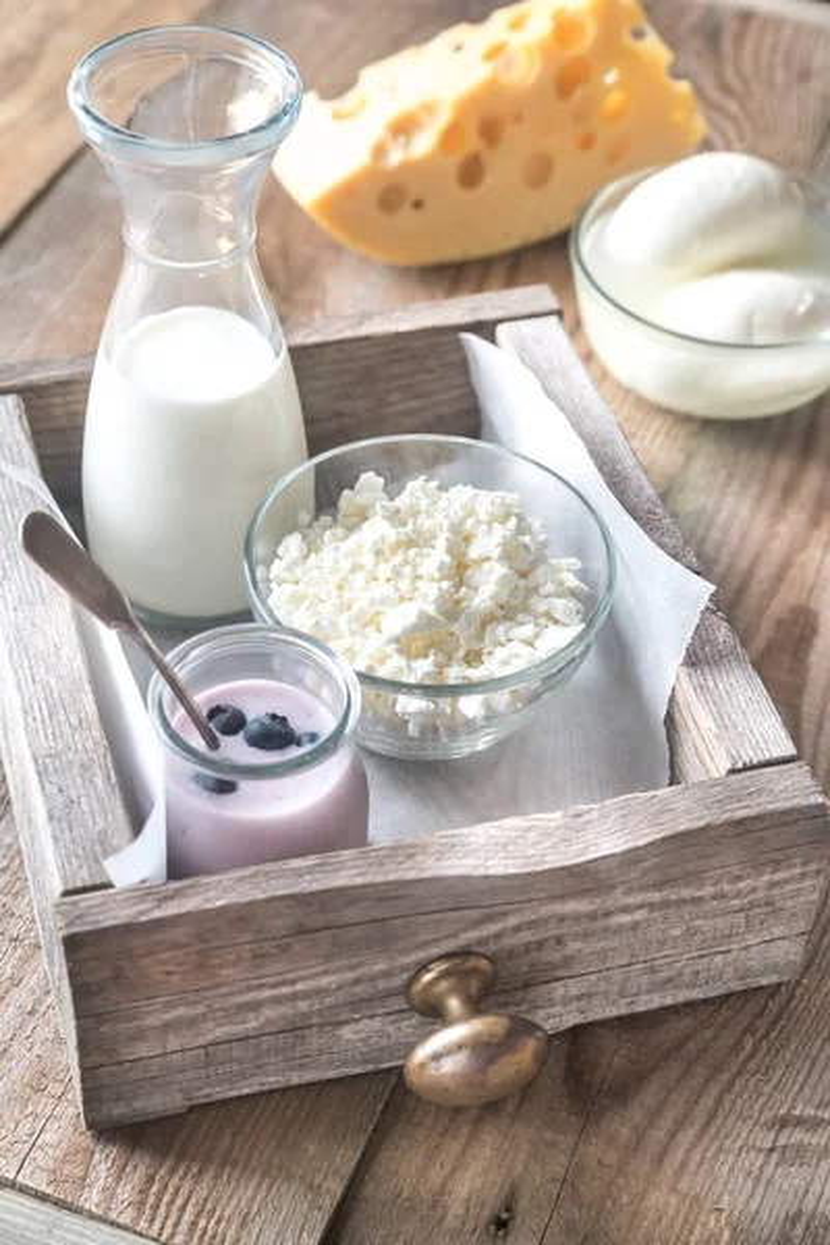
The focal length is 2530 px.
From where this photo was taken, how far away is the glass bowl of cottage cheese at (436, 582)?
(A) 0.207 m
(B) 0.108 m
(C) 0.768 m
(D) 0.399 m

C

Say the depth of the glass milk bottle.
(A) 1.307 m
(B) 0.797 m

B

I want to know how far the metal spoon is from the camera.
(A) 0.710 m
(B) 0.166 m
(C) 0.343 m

A

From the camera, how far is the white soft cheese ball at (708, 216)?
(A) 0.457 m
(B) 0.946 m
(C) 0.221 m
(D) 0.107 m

B

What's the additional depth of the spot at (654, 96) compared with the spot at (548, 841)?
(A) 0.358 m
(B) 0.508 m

A

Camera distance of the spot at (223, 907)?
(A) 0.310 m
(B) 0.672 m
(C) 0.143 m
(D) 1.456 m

B

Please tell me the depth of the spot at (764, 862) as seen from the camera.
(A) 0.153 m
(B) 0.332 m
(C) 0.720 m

C

